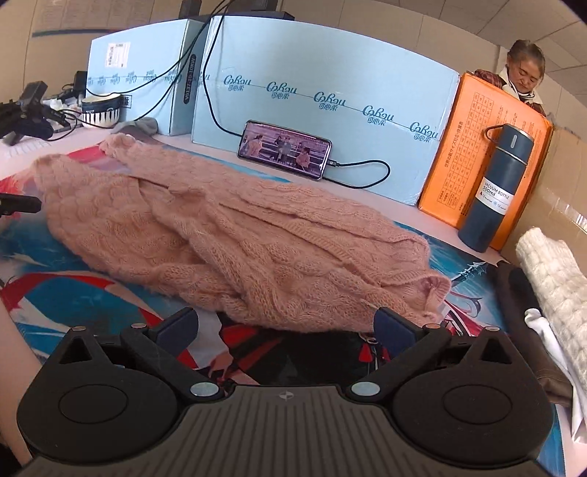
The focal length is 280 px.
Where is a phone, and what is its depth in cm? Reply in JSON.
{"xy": [286, 149], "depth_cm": 45.9}
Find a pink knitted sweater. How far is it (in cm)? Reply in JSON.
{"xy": [314, 242], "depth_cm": 26.7}
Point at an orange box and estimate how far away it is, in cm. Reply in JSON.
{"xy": [481, 105], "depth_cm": 33.8}
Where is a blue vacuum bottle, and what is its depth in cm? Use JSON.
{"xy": [508, 163], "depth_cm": 30.6}
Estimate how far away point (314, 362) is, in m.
0.161
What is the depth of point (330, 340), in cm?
17.7
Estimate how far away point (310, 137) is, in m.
0.447
